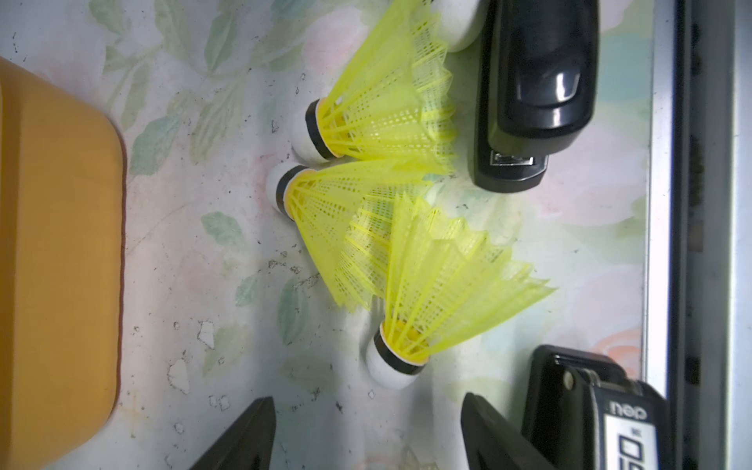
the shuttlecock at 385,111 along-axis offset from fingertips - 0.047 metres
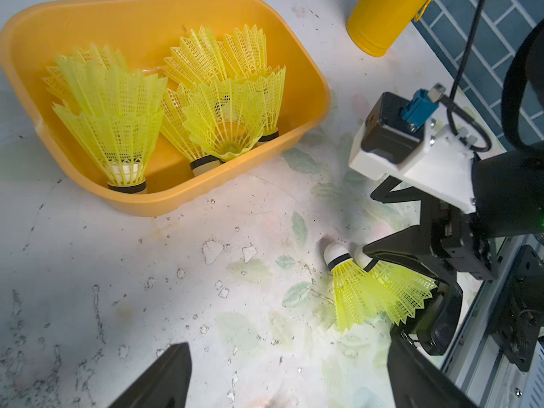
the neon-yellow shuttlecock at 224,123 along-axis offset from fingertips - 0.171 metres
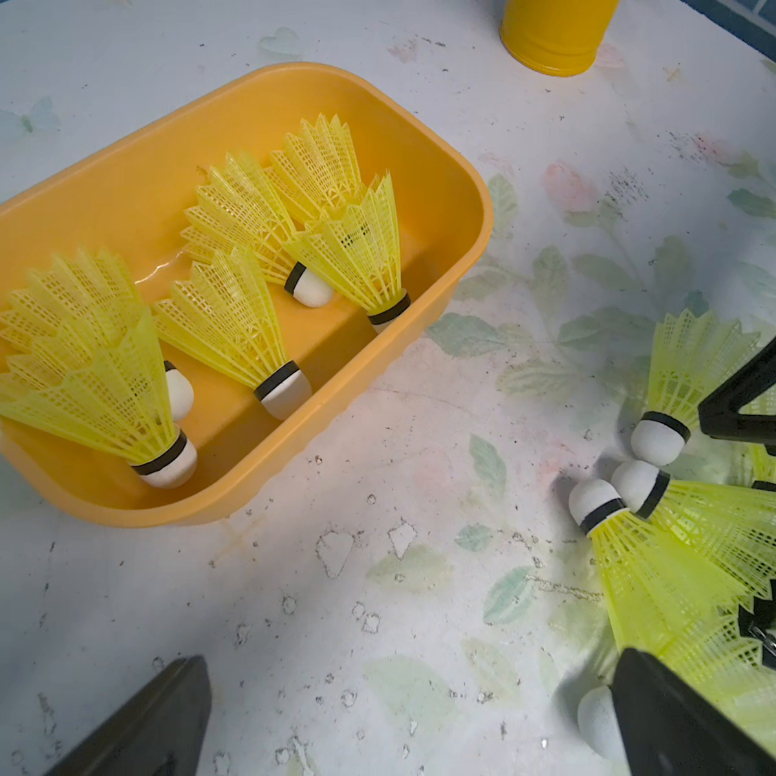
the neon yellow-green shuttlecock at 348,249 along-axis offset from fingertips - 0.172 metres
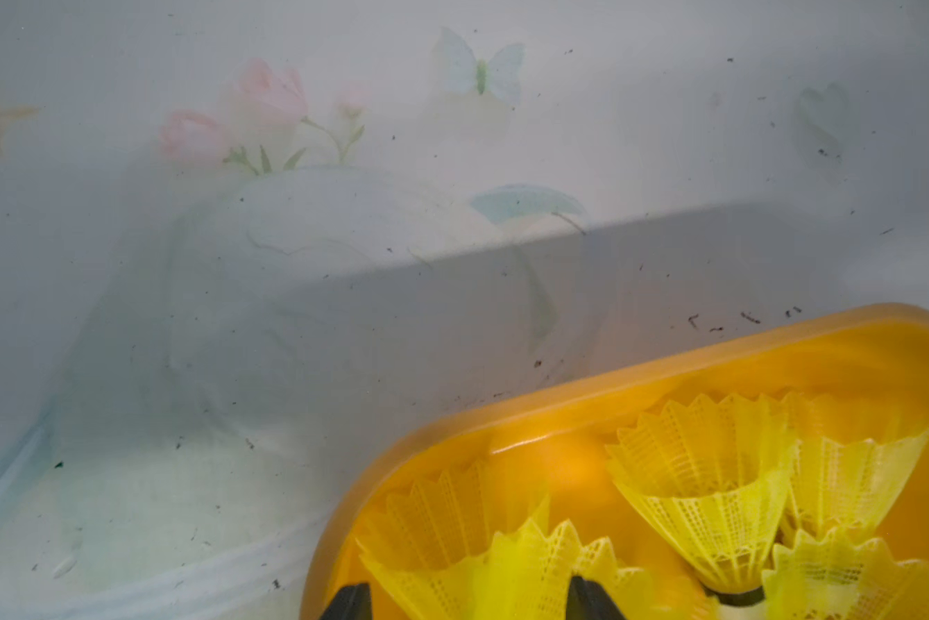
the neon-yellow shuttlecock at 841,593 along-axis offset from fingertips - 0.044 metres
